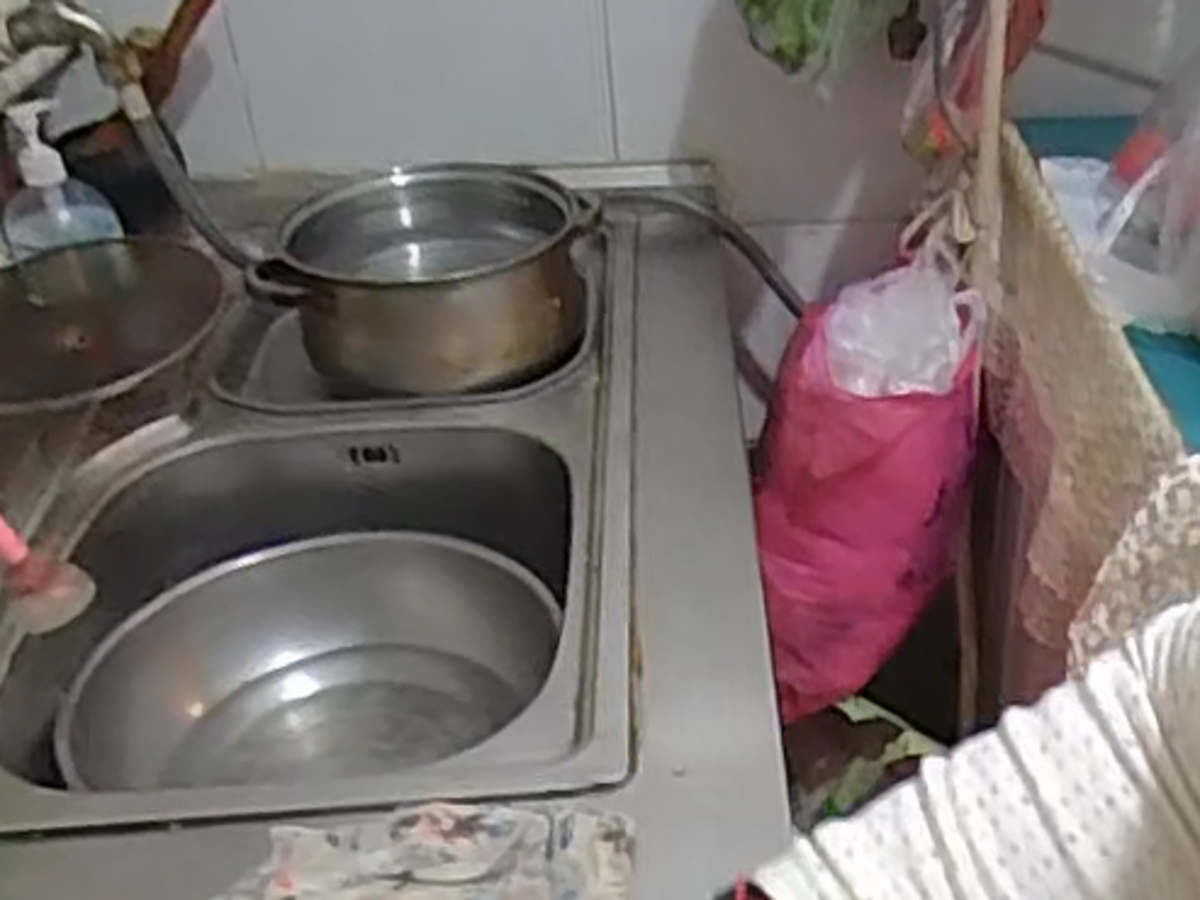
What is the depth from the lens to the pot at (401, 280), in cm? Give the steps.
Edges: (247, 280), (585, 280)
Real span across the view ~ 27.7 cm
Apparent span = 585 - 247 = 338 px
Focal length ~ 1420 px
Distance = focal length * real span / apparent span = 1420 * 27.7 / 338 = 116.4 cm
